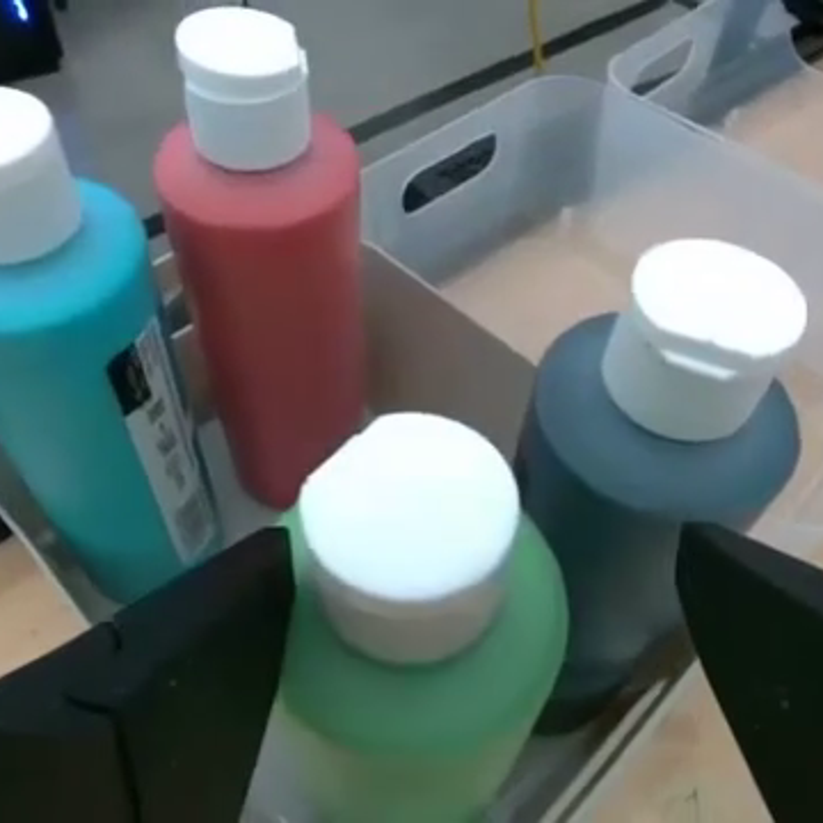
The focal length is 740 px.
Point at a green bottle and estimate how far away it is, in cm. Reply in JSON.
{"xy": [428, 638], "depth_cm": 9.5}
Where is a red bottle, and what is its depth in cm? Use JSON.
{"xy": [259, 158], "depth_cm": 16.6}
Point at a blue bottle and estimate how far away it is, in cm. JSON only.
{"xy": [26, 284], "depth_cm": 14.8}
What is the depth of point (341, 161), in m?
0.181
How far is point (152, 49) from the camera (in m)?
2.147
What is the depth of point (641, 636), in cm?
16.7
